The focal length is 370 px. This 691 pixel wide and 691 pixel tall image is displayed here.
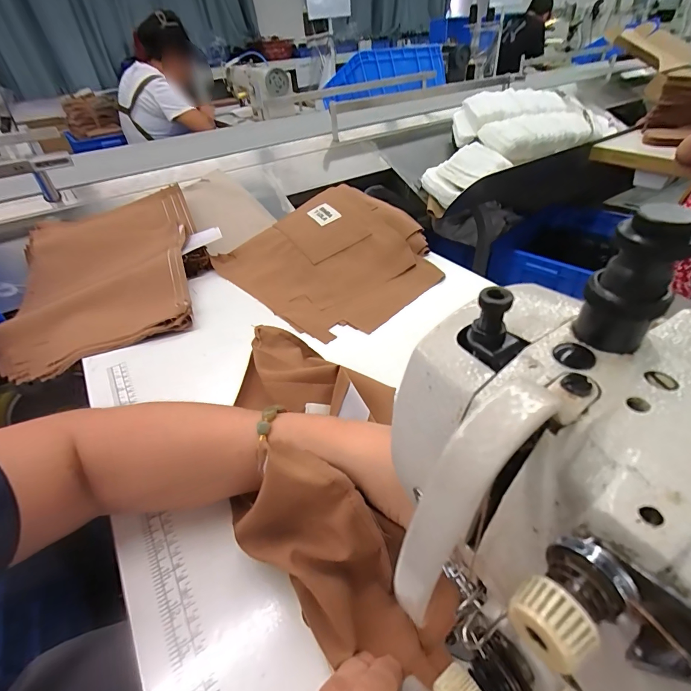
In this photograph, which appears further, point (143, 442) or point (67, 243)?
point (67, 243)

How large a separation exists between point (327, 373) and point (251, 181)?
0.742 m

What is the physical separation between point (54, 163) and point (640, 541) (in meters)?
0.993

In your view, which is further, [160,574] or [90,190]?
[90,190]

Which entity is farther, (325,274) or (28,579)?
(28,579)

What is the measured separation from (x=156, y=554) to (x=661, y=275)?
350mm

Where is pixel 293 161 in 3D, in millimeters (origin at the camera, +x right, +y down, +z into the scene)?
(-139, -491, 985)

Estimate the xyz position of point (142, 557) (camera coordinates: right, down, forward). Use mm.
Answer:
(-157, 164, 286)

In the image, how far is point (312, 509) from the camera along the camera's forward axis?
240 mm

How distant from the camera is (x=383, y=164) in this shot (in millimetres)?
1023

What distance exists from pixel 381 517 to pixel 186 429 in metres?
0.155

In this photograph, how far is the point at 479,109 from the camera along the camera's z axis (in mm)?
1082

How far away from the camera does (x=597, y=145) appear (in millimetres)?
1127

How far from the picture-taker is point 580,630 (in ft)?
0.226

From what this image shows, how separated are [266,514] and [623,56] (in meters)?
2.188

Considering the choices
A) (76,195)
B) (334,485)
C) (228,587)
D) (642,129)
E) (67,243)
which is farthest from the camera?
(642,129)

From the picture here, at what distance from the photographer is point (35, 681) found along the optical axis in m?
0.302

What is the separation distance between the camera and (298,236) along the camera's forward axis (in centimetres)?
61.7

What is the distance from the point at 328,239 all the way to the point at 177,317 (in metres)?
0.263

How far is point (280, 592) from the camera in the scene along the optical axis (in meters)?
0.260

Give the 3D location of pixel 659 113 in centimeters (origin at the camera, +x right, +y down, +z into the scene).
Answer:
(94.5, -69.8, 111.3)

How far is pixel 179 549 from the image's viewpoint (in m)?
0.291

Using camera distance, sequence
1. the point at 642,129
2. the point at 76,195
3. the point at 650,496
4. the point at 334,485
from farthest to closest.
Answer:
the point at 642,129 → the point at 76,195 → the point at 334,485 → the point at 650,496
